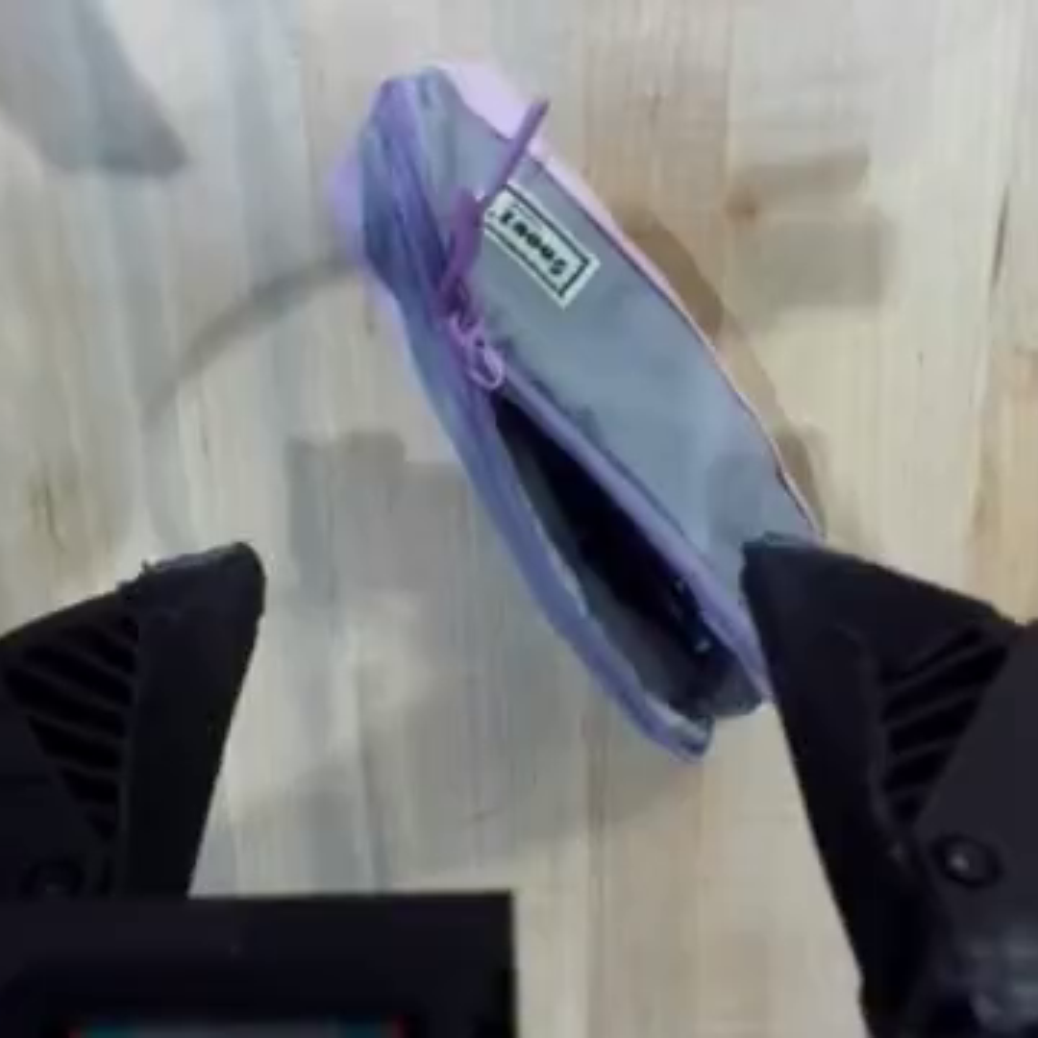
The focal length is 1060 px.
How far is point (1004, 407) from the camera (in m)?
0.365
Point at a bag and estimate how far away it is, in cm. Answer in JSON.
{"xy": [604, 428], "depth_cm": 27.8}
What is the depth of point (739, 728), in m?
0.407
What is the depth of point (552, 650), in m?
0.400
